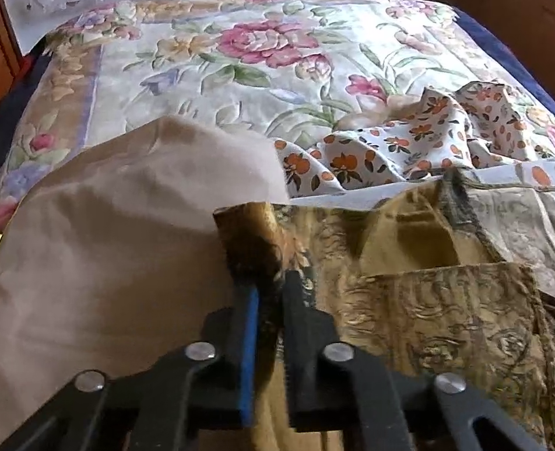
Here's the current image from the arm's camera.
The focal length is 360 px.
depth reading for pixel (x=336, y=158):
58.3 cm
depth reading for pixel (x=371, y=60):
79.6 cm
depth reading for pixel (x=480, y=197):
20.5 cm
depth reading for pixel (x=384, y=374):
7.3 cm
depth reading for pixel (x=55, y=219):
15.6 cm
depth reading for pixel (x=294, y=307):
10.3 cm
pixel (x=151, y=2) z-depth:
92.2 cm
